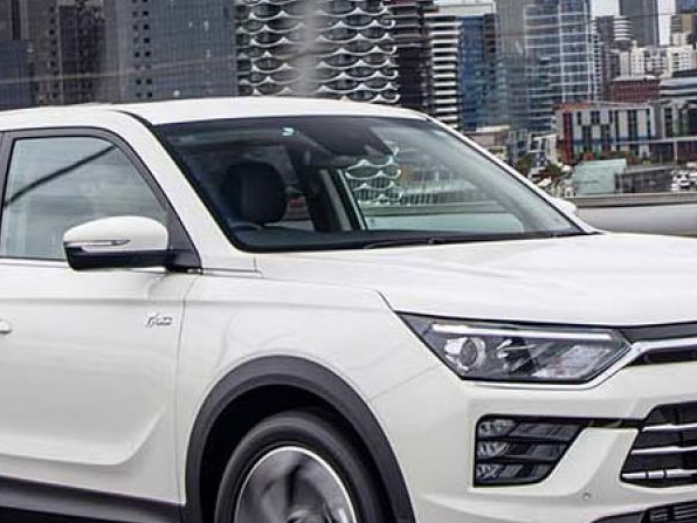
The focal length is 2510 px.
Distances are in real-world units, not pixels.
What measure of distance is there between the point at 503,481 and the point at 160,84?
868 centimetres

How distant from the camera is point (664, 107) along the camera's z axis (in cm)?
1250

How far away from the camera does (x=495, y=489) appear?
6263 mm

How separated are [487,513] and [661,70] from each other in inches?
258

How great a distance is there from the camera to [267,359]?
6.73 m

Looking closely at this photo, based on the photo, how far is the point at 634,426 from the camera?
624cm

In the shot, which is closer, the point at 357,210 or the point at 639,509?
the point at 639,509

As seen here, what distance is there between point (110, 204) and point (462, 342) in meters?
1.66

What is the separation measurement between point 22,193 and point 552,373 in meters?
2.32

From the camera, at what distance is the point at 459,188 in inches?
312

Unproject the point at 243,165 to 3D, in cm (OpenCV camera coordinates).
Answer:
(-31, -29, 750)

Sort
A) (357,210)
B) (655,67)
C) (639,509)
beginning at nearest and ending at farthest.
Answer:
(639,509)
(357,210)
(655,67)

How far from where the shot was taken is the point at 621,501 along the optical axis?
624cm

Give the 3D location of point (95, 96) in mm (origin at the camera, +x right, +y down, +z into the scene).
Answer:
(-1555, -1012, 15389)

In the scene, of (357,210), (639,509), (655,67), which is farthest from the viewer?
(655,67)

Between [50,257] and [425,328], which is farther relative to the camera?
[50,257]

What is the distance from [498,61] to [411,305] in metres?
6.77

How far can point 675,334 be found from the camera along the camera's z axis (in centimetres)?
632

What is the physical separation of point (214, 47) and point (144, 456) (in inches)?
278

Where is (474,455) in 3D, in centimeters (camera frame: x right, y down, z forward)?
(31, 48, 626)

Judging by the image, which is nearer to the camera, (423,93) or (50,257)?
(50,257)

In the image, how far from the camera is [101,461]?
7.30 meters

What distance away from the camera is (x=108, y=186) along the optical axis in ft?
25.0
